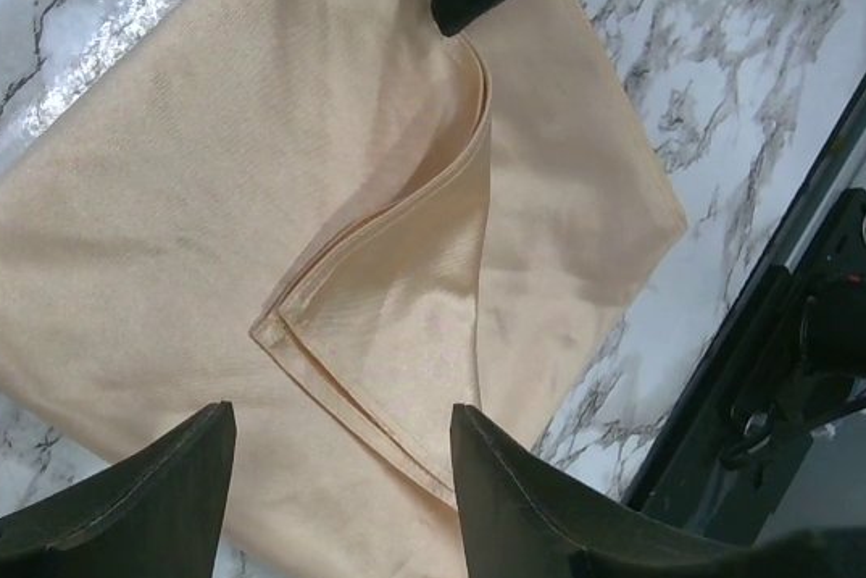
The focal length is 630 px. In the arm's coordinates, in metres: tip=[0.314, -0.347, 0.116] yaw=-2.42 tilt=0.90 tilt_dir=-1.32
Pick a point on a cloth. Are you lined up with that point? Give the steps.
Cloth: pixel (321, 213)
Spot straight below the gripper: (222, 366)
Gap right in the picture ~ 0.039 m
Gap up in the picture ~ 0.056 m
Picture right, in the arm's axes = (cos(yaw), sin(yaw)) = (cos(-2.42), sin(-2.42)) = (-0.751, -0.661)
Picture up, in the arm's axes = (-sin(yaw), cos(yaw)) = (0.661, -0.751)
Move = gap right * picture right + gap up * picture up = 0.039 * (-0.751, -0.661) + 0.056 * (0.661, -0.751) = (0.008, -0.068) m
Goal = tip + move = (0.314, -0.347) + (0.008, -0.068) = (0.322, -0.415) m
Distance to move = sqrt(0.008**2 + (-0.068)**2) = 0.068 m
Lined up (within 0.02 m)? 0.068 >= 0.02, so no
